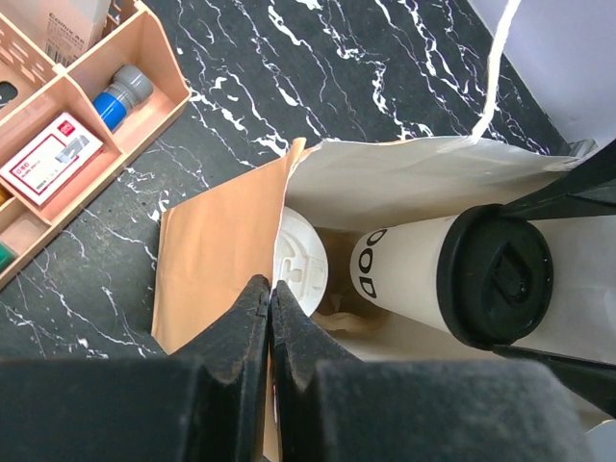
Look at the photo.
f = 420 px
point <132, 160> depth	14.3in
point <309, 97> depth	18.5in
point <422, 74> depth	22.0in
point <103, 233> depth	13.9in
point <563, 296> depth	10.0in
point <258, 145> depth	17.1in
